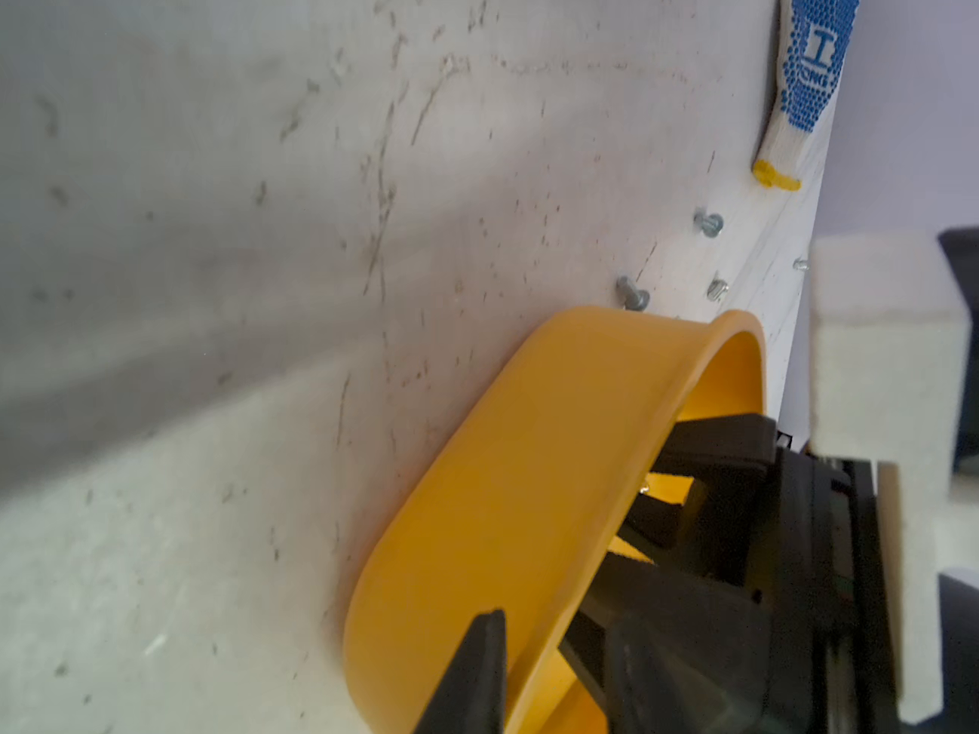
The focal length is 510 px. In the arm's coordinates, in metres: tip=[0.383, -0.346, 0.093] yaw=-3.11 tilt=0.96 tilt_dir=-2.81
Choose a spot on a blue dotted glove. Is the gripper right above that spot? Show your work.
Blue dotted glove: pixel (813, 43)
Going straight down, the gripper lands at: (349, 522)
Error right in the image ~ 0.306 m
Error up in the image ~ 0.175 m
Image right, in the arm's axes = (cos(yaw), sin(yaw)) = (cos(-3.11), sin(-3.11)) = (-1.000, -0.032)
Image up, in the arm's axes = (-sin(yaw), cos(yaw)) = (0.032, -1.000)
Move = error right * image right + error up * image up = 0.306 * (-1.000, -0.032) + 0.175 * (0.032, -1.000) = (-0.300, -0.185) m
Target = tip + move = (0.383, -0.346) + (-0.300, -0.185) = (0.083, -0.531) m
Length of the move = sqrt((-0.300)**2 + (-0.185)**2) = 0.352 m
Lined up (within 0.02 m)? 0.352 >= 0.02, so no
